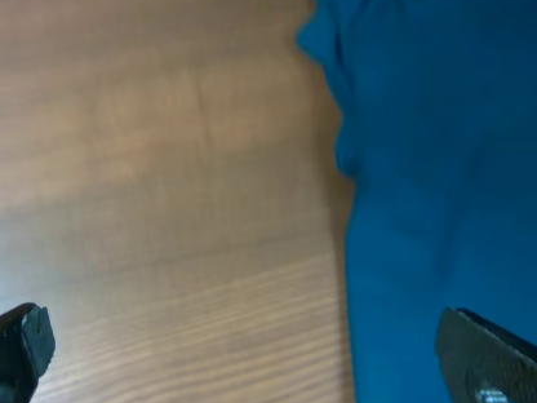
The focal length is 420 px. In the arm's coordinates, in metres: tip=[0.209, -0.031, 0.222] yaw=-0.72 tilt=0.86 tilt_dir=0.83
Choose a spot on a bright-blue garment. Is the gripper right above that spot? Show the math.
Bright-blue garment: pixel (482, 39)
Going straight down, the gripper lands at: (236, 353)
Error right in the picture ≈ 0.244 m
Error up in the picture ≈ 0.292 m
Picture right, in the arm's axes = (cos(yaw), sin(yaw)) = (cos(-0.72), sin(-0.72)) = (0.752, -0.659)
Picture up, in the arm's axes = (-sin(yaw), cos(yaw)) = (0.659, 0.752)
Move = error right * picture right + error up * picture up = 0.244 * (0.752, -0.659) + 0.292 * (0.659, 0.752) = (0.376, 0.059) m
New position = tip + move = (0.209, -0.031) + (0.376, 0.059) = (0.585, 0.028) m
Distance to move = sqrt(0.376^2 + 0.059^2) = 0.381 m
Lined up (within 0.02 m)? 0.381 >= 0.02, so no
